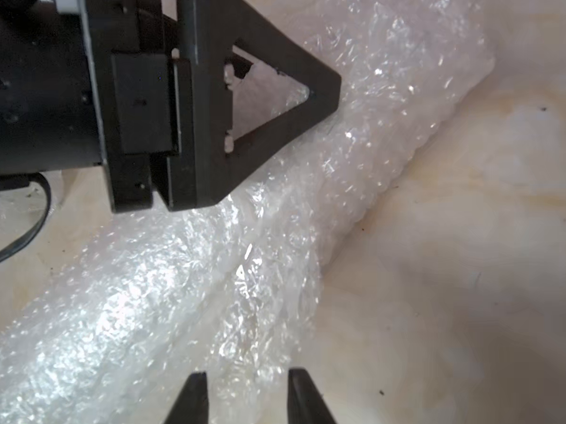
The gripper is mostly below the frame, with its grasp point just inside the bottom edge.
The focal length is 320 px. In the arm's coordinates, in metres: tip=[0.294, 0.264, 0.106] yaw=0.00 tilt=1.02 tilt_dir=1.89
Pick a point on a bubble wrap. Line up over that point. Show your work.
Bubble wrap: at (188, 292)
Going straight down, the gripper lands at: (325, 398)
Gap right in the image ~ -0.040 m
Gap up in the image ~ 0.040 m
Image right, in the arm's axes = (cos(yaw), sin(yaw)) = (cos(0.00), sin(0.00)) = (1.000, 0.000)
Image up, in the arm's axes = (-sin(yaw), cos(yaw)) = (0.000, 1.000)
Move = gap right * image right + gap up * image up = -0.040 * (1.000, 0.000) + 0.040 * (0.000, 1.000) = (-0.040, 0.040) m
Goal = tip + move = (0.294, 0.264) + (-0.040, 0.040) = (0.254, 0.304) m
Length of the move = sqrt((-0.040)**2 + 0.040**2) = 0.057 m
Lined up to begin with (within 0.02 m)? 0.057 >= 0.02, so no
